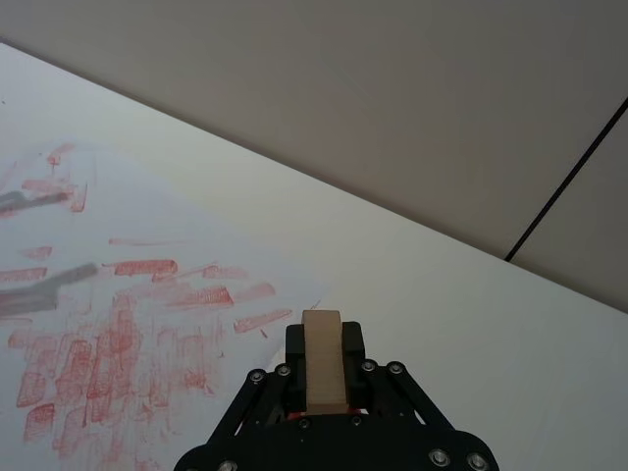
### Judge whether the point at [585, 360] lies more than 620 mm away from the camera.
nope

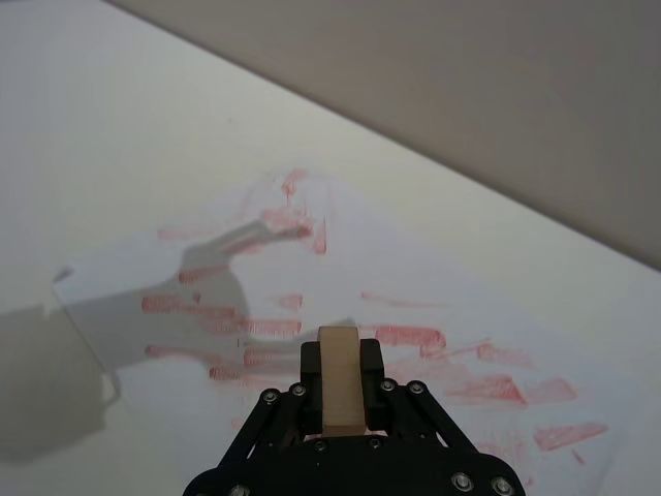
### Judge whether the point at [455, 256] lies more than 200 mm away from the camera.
yep

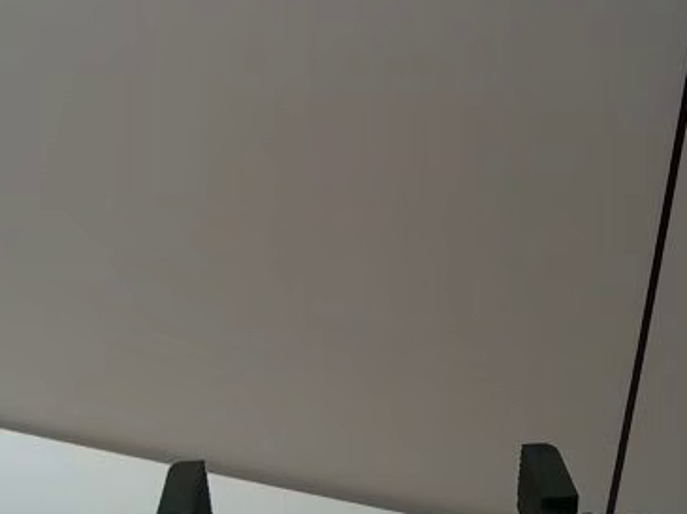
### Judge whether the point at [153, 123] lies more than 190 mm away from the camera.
yep

